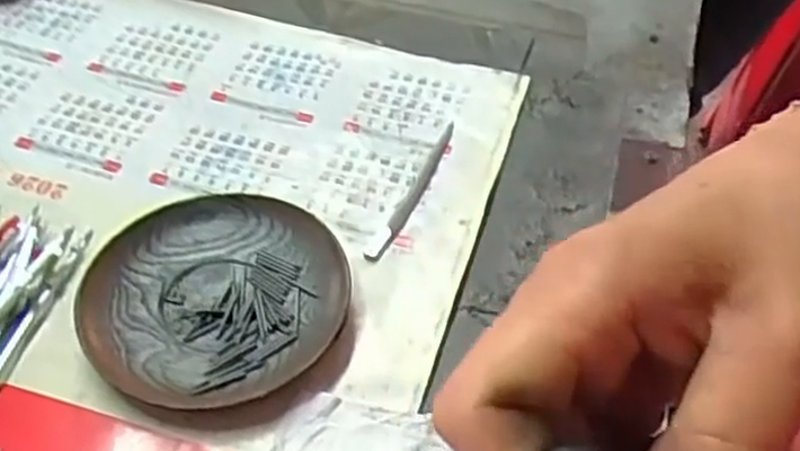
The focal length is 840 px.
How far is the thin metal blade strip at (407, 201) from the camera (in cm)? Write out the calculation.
Edge pixels: (453, 128), (366, 259)
Real size ~ 8.3 cm
Size in pixels = sqrt((453 - 366)**2 + (259 - 128)**2) = 157 px
Depth = focal length * real size / size in pixels = 840 * 8.3 / 157 = 44.4 cm
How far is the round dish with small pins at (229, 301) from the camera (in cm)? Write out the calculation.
Edge pixels: (76, 301), (351, 301)
Real size ~ 12.6 cm
Size in pixels = 351 - 76 = 275 px
Depth = focal length * real size / size in pixels = 840 * 12.6 / 275 = 38.5 cm
